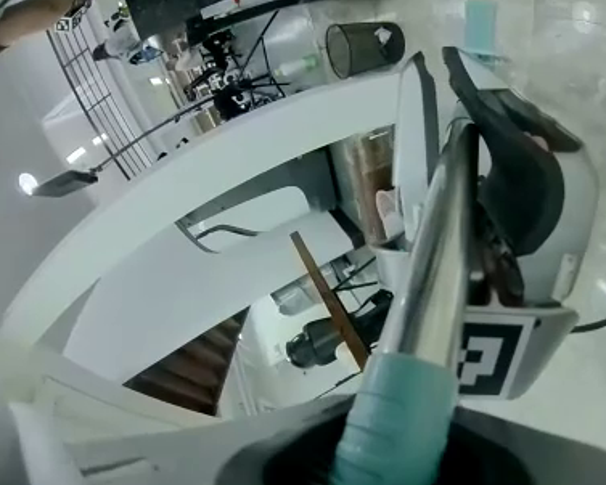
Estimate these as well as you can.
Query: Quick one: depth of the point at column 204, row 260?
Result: 5.9 feet.
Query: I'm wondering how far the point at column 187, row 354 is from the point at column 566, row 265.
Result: 11.1 feet.
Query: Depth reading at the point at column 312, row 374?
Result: 12.1 feet.
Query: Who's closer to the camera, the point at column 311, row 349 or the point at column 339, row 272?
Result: The point at column 311, row 349.
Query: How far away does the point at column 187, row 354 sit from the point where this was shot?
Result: 9.1 feet.
